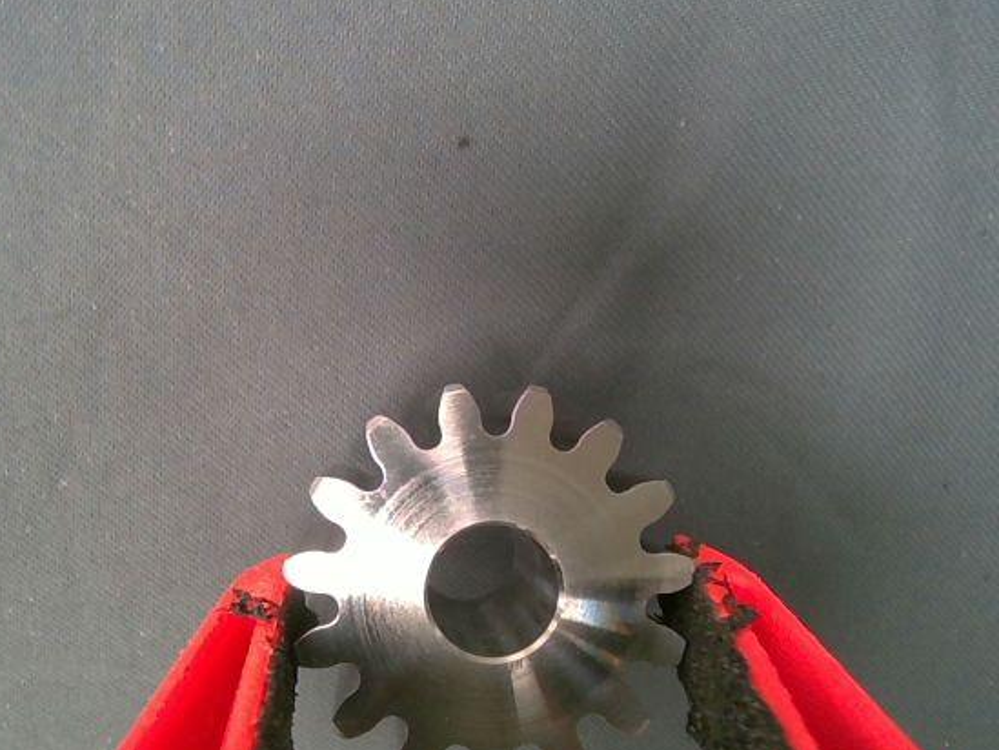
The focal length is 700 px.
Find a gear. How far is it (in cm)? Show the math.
Position in the image: (486, 696)
Opposite edges: (445, 389), (525, 743)
Span in the image = √((525 - 445)² + (743 - 389)²) = 363 px
True span ≈ 4.2 cm
Depth = focal length × true span / span in the image = 700 × 4.2 / 363 = 8.1 cm
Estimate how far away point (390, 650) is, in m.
0.08
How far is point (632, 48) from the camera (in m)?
0.12
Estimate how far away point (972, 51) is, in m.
0.12
